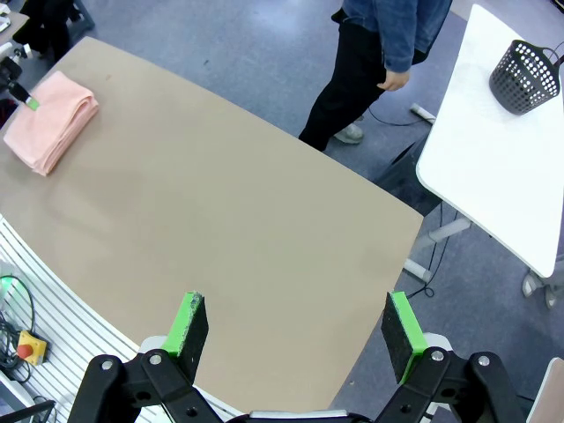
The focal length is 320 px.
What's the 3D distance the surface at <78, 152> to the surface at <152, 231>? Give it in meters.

0.313 meters.

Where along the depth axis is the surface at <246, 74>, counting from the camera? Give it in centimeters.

183.1 centimeters.

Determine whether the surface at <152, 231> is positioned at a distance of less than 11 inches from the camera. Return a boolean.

False

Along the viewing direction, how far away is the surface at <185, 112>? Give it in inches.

29.8 inches.

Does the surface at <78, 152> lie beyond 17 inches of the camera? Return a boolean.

True

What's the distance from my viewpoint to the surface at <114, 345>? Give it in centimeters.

70.9 centimeters.

